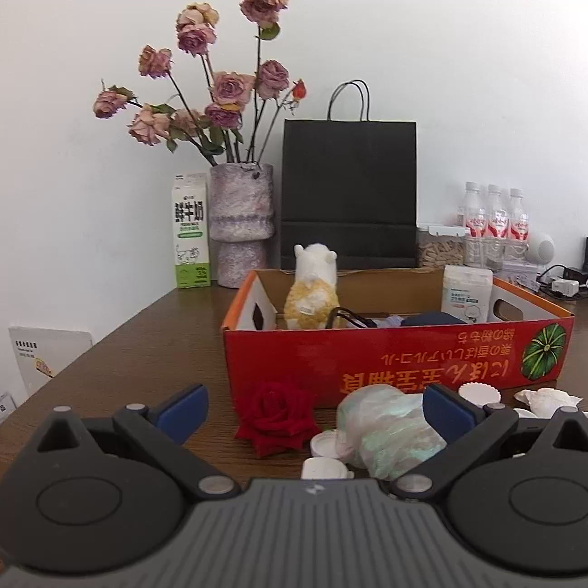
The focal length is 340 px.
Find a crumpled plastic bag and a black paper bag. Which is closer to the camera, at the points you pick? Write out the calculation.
Crumpled plastic bag: pixel (387, 430), depth ≈ 16.6 cm
Black paper bag: pixel (348, 195), depth ≈ 59.1 cm
Compare the depths: 16.6 < 59.1
Closer: crumpled plastic bag
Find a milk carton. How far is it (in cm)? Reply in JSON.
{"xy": [190, 238], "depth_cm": 62.8}
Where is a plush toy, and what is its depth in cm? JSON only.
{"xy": [315, 294], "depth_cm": 32.6}
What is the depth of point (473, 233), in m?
0.649
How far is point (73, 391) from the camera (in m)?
0.263
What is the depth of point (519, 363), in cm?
26.6
